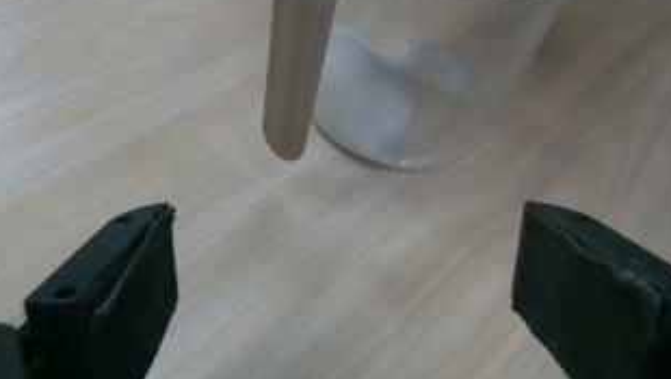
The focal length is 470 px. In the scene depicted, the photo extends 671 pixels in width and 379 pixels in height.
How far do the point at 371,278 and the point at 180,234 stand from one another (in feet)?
0.209

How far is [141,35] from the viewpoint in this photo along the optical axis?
21.1cm

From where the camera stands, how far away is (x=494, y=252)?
165 mm

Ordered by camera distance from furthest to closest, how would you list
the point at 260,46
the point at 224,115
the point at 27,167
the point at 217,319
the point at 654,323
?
the point at 260,46, the point at 224,115, the point at 27,167, the point at 217,319, the point at 654,323

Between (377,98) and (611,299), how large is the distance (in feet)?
0.339

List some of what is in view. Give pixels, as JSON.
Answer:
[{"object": "clear jug", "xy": [414, 55]}]

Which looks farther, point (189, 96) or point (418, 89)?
point (189, 96)

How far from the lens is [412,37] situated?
0.456ft

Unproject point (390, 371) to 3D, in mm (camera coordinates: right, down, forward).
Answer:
(16, 52, 134)

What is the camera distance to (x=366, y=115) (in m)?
0.166

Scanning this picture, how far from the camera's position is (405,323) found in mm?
144

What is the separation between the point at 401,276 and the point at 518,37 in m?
0.081

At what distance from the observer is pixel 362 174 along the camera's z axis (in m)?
0.178

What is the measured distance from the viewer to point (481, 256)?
6.41 inches

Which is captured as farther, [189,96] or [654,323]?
[189,96]

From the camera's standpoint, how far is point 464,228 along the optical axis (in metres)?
0.169

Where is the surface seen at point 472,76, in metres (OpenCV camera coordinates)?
(0.043, -0.035, 0.151)

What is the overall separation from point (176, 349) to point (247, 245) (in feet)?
0.128
